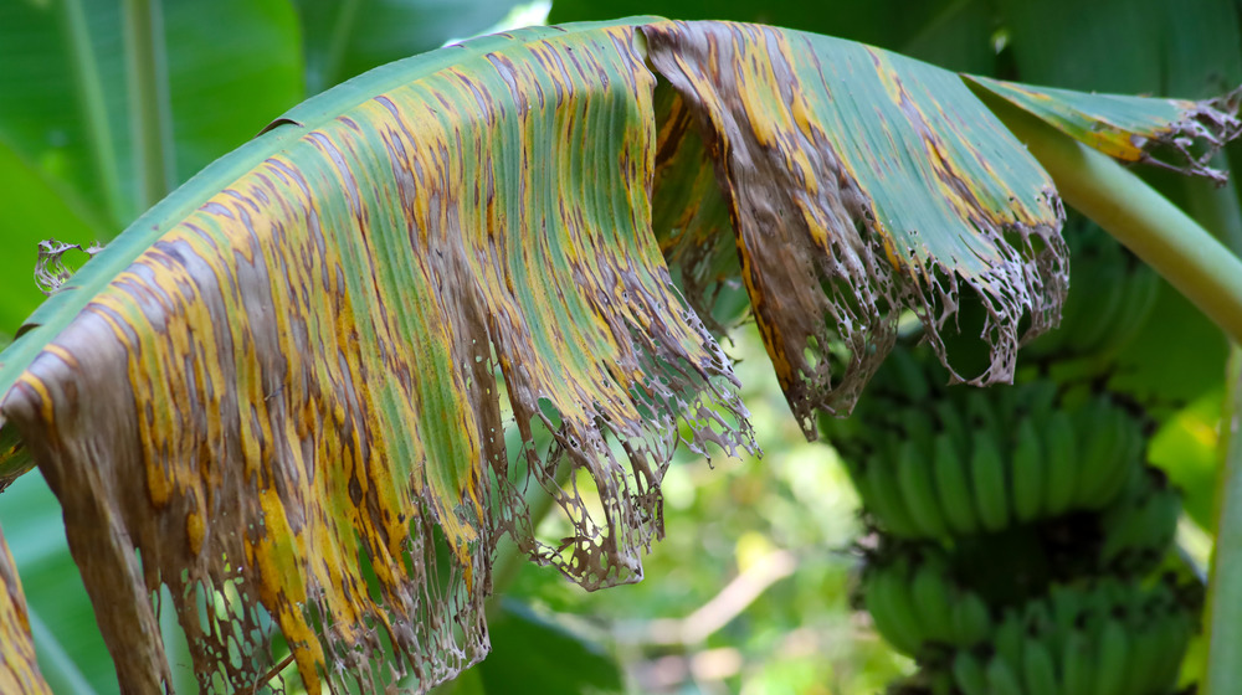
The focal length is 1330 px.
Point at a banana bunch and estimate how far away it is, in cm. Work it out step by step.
Position in the image: (992, 462)
Opposite edges: (851, 477), (1144, 444)
Apparent span = √((1144 - 851)² + (477 - 444)²) = 295 px
True span ≈ 32.0 cm
Depth = focal length · true span / apparent span = 1330 · 32.0 / 295 = 144.3 cm
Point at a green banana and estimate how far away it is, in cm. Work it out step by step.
Position in the image: (1060, 464)
Opposite edges: (1058, 515), (1061, 411)
Apparent span = √((1061 - 1058)² + (515 - 411)²) = 104 px
True span ≈ 11.2 cm
Depth = focal length · true span / apparent span = 1330 · 11.2 / 104 = 143.2 cm
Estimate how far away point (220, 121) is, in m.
1.558
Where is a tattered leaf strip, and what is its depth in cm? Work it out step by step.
Position in the image: (860, 201)
Opposite edges: (662, 22), (1016, 339)
Apparent span = √((1016 - 662)² + (339 - 22)²) = 475 px
True span ≈ 36.9 cm
Depth = focal length · true span / apparent span = 1330 · 36.9 / 475 = 103.3 cm
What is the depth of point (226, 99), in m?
1.559
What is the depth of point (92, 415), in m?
0.731
